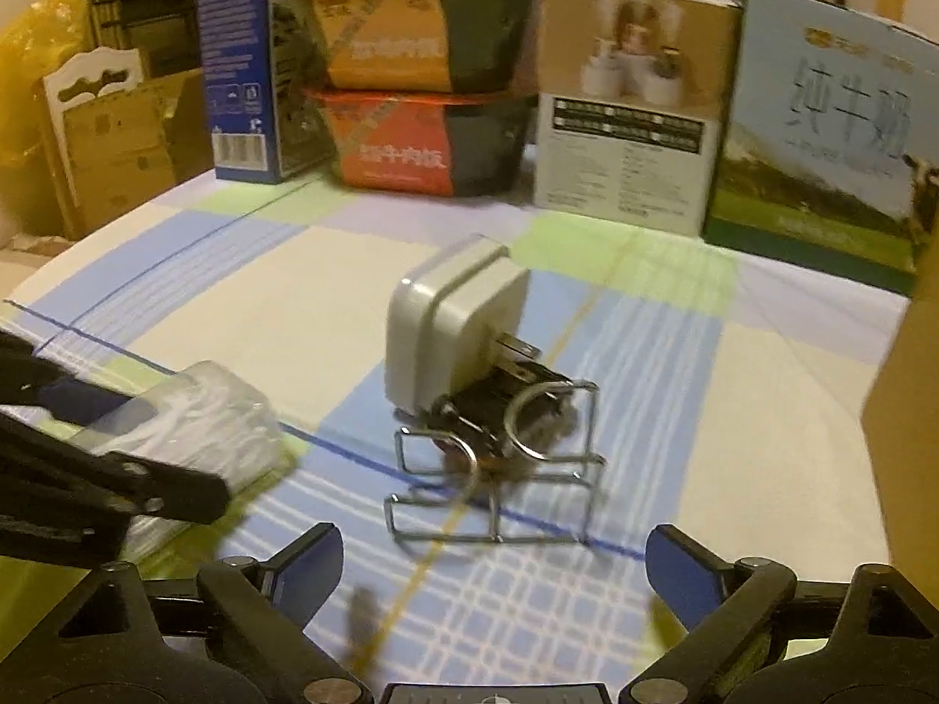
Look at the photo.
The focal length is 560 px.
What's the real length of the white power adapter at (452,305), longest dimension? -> 76 mm
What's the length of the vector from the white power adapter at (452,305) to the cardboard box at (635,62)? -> 261 mm
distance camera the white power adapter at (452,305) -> 192 mm
